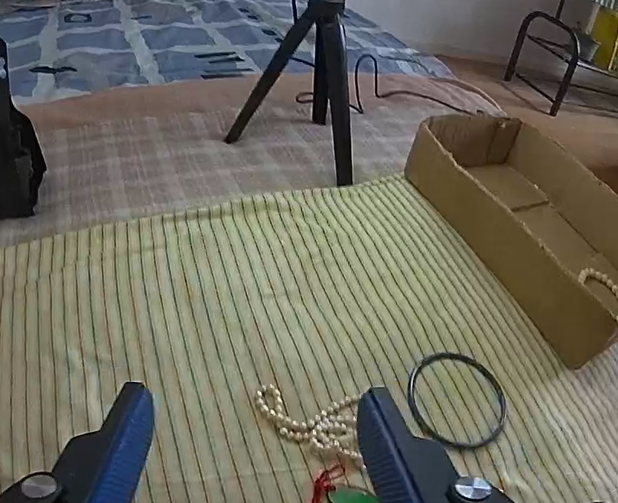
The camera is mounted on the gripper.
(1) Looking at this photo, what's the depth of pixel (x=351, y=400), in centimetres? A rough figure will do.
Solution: 26cm.
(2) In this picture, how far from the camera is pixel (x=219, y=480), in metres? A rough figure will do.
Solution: 0.22m.
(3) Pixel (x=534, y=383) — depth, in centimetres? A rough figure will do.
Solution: 30cm.
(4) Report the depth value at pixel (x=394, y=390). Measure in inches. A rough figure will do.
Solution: 11in.
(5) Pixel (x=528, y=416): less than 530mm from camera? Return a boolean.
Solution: True
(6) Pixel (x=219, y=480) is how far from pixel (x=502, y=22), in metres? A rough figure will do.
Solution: 2.37m.
